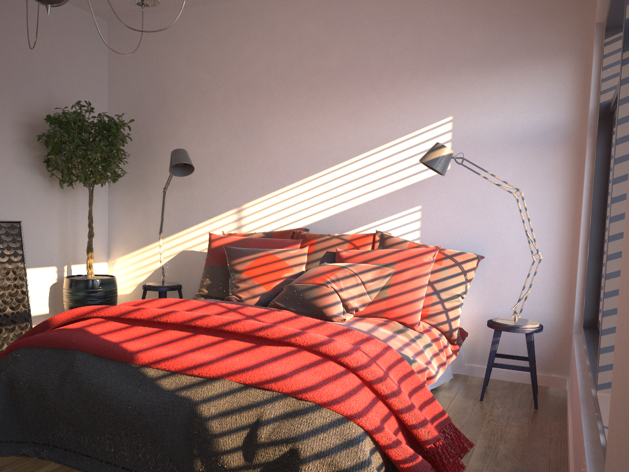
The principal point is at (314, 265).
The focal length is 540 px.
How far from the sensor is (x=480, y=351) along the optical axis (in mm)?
3934

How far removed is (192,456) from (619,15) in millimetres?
3204

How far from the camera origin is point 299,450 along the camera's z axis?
1.87m

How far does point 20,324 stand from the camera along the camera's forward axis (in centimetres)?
423

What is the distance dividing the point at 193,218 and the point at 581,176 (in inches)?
124

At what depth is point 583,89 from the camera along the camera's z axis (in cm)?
355

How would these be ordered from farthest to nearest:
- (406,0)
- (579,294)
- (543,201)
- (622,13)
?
(406,0)
(543,201)
(579,294)
(622,13)

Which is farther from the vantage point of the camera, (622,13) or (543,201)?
(543,201)

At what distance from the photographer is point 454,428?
93.7 inches

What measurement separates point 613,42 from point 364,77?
1.67 metres

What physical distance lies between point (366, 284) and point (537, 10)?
218 cm

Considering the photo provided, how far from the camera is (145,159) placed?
509 cm

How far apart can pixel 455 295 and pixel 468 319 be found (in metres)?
0.47

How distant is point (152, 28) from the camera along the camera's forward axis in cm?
495

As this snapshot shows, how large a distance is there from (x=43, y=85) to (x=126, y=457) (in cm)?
359

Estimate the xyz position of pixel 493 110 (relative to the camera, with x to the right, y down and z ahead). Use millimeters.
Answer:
(1248, -1079, 3789)

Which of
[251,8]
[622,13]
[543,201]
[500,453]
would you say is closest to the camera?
[500,453]

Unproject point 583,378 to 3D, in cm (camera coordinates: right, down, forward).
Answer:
(123, 52, 249)

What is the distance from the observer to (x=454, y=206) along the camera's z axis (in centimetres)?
394

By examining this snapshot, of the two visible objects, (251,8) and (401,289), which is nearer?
(401,289)

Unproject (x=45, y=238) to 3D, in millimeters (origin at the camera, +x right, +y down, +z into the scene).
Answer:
(-2318, -240, 4691)

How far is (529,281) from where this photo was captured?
148 inches

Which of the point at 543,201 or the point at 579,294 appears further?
the point at 543,201
